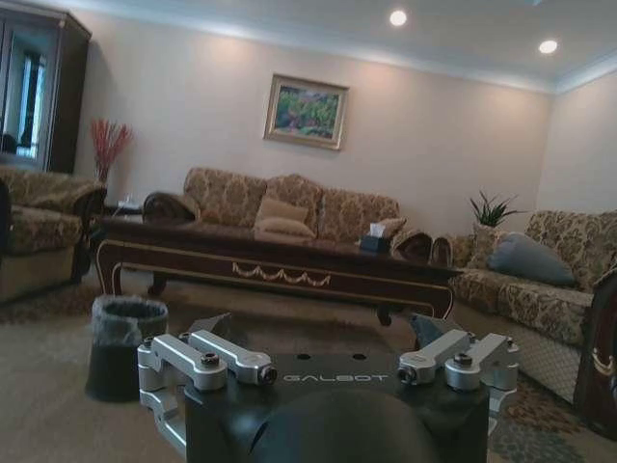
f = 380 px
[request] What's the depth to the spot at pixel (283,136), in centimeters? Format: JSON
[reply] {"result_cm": 384.1}
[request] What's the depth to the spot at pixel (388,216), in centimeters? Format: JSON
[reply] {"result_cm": 361.8}
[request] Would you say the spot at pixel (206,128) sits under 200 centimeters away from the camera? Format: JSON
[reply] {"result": false}
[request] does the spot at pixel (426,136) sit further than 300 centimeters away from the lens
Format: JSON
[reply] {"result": true}
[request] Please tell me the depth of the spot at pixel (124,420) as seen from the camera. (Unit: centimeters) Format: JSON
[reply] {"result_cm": 107.0}
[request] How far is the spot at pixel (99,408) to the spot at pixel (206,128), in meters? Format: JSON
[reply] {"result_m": 3.123}
